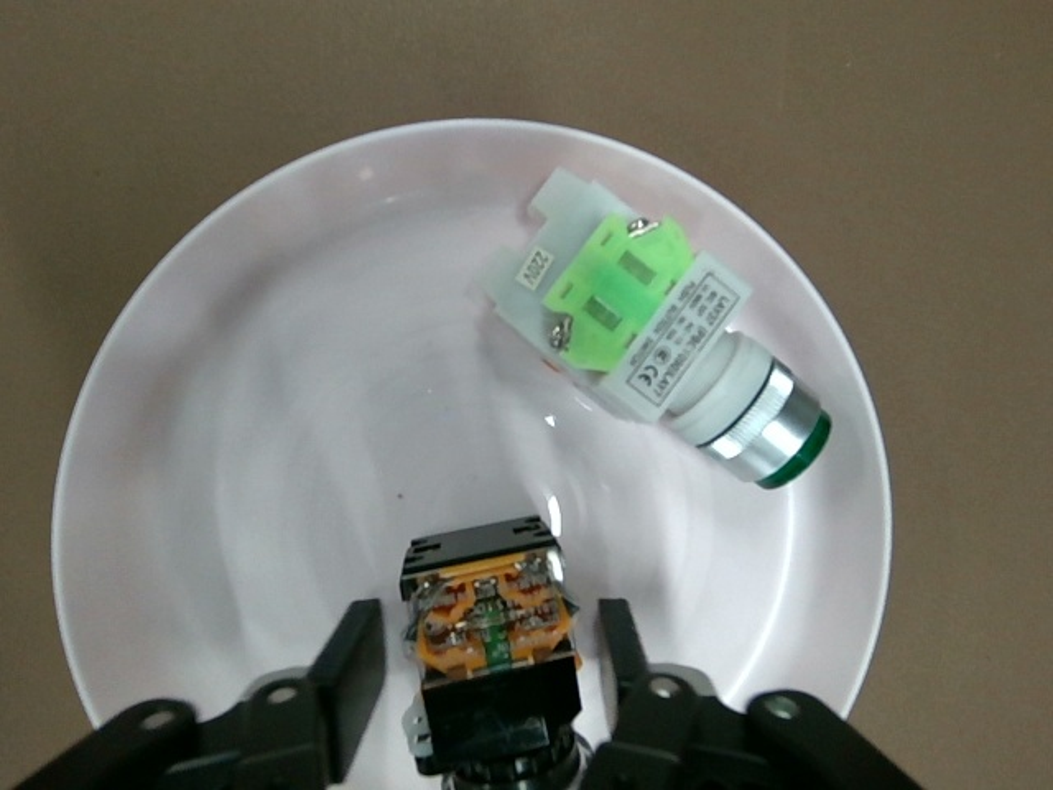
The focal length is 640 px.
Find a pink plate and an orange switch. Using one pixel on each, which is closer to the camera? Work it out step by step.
Pink plate: at (247, 410), depth ≈ 14.9 cm
Orange switch: at (489, 636), depth ≈ 12.8 cm
Depths: 12.8 < 14.9
Answer: orange switch
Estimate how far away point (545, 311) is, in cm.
13.4
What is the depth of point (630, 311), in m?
0.130
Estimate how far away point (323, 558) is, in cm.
15.2
